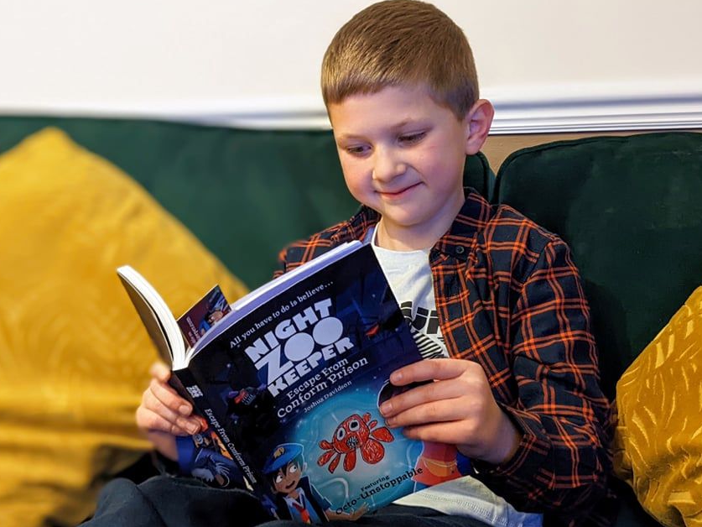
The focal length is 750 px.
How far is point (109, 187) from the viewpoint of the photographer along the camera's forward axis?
1081 mm

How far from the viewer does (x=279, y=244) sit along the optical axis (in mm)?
1135

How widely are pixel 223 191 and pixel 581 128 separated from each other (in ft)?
1.95

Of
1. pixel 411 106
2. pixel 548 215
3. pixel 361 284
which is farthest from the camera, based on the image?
pixel 548 215

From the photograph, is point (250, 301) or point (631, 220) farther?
point (631, 220)

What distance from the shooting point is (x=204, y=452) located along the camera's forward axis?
0.84m

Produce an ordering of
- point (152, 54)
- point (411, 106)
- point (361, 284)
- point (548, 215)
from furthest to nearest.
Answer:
point (152, 54), point (548, 215), point (411, 106), point (361, 284)

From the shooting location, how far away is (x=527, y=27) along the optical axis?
122cm

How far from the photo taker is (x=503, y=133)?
1259mm

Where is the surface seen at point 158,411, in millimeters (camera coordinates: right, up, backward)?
(-223, -172, -868)

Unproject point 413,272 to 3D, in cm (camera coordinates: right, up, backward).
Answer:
(8, -1, -99)

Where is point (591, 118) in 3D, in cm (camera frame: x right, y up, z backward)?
(40, 24, -123)

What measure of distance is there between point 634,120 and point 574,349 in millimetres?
535

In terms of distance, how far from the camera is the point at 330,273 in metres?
0.66

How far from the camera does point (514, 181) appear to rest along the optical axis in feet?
3.59

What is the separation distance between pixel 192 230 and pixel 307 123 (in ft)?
1.04

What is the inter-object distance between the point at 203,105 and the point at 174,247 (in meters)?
0.36

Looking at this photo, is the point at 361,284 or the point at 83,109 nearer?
the point at 361,284

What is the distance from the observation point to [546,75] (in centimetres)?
123

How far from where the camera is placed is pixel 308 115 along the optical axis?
1297 millimetres

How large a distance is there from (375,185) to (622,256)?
14.2 inches

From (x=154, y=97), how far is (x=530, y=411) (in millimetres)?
891

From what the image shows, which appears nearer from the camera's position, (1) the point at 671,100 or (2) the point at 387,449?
(2) the point at 387,449
